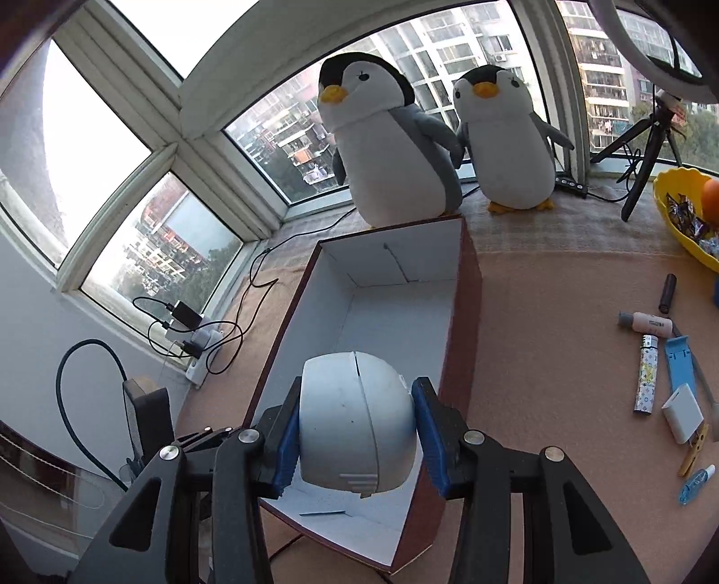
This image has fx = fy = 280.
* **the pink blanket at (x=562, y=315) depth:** 9.5 in
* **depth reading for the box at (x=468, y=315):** 9.3 in
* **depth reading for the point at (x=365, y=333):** 14.3 in
